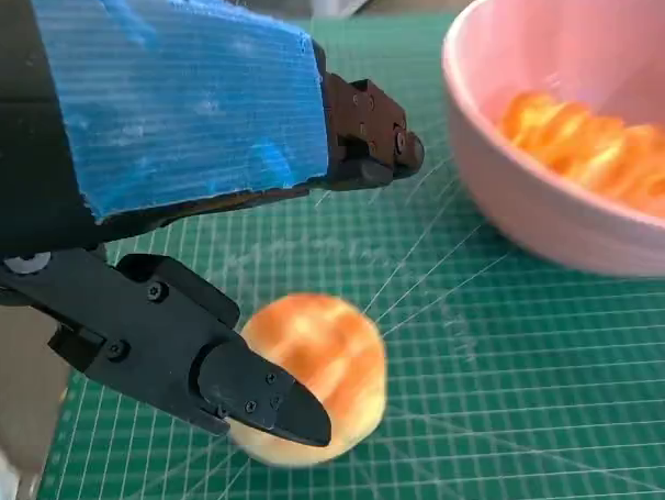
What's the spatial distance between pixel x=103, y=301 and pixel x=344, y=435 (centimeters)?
12.5 cm
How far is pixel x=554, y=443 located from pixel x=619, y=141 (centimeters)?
15.5 cm
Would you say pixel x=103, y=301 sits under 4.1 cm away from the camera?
No
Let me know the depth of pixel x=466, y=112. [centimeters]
18.8 cm
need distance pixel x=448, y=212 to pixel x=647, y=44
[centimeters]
16.1 cm
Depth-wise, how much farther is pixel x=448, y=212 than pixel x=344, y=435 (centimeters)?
11.2 cm
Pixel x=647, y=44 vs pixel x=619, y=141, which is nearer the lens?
Pixel x=619, y=141
